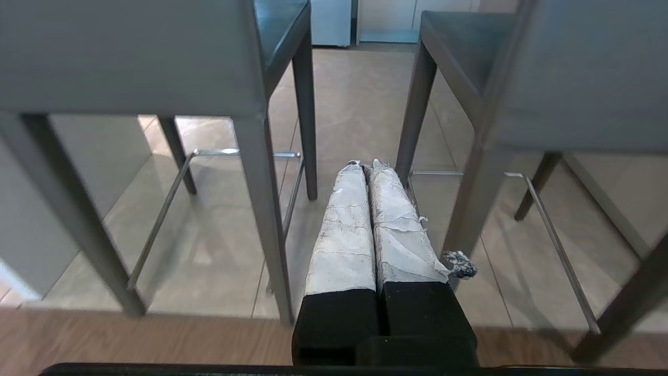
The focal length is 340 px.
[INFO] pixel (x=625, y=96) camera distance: 328 mm
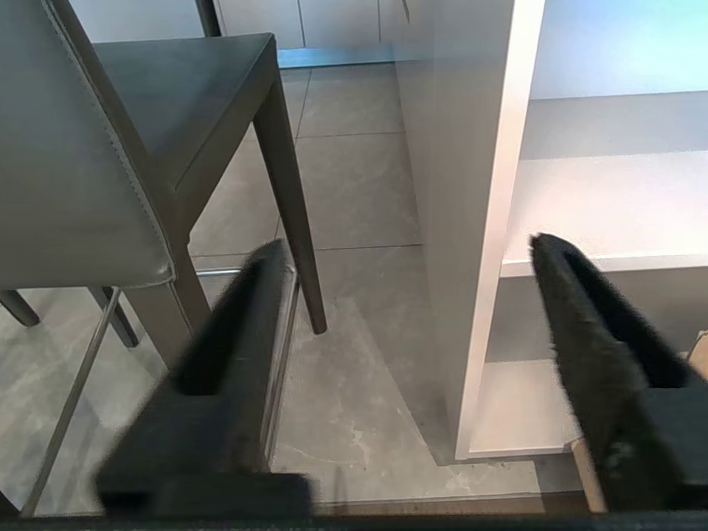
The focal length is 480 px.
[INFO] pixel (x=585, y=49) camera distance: 600 mm
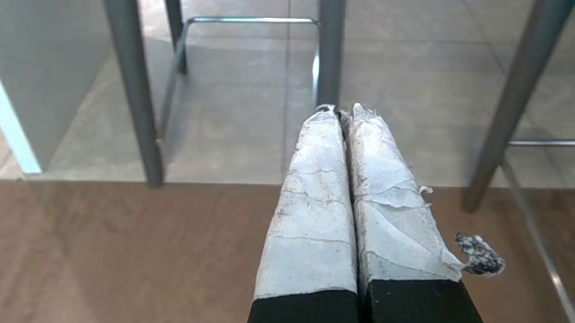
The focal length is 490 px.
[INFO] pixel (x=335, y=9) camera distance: 729 mm
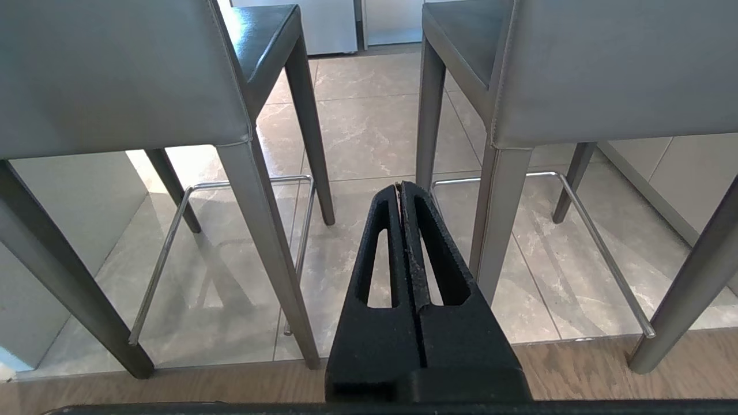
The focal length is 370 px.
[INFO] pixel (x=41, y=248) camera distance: 504 mm
